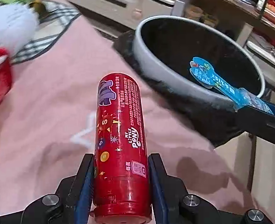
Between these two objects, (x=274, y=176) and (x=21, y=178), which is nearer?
(x=21, y=178)

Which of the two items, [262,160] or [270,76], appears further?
[270,76]

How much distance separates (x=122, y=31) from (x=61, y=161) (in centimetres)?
117.2

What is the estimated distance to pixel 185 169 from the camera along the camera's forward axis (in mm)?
192

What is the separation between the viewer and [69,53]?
0.834 feet

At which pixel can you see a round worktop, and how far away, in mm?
[31, 120], 184 mm

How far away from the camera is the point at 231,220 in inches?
2.91

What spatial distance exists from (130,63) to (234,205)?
19.5 centimetres

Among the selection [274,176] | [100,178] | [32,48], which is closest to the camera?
[100,178]

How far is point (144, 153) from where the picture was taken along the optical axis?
4.30 inches

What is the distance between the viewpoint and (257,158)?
2.399ft

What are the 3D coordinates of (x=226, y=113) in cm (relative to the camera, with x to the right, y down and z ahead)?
(9.7, 0.2, 22.3)

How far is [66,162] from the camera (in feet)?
0.55

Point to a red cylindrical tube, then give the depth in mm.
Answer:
[119,144], 105 mm

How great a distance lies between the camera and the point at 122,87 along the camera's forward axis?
12.9cm

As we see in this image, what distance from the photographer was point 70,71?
0.771 feet

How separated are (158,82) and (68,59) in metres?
0.11

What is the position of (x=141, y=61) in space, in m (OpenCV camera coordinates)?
(0.005, -0.058, 0.250)

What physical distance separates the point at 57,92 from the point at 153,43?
0.656 feet
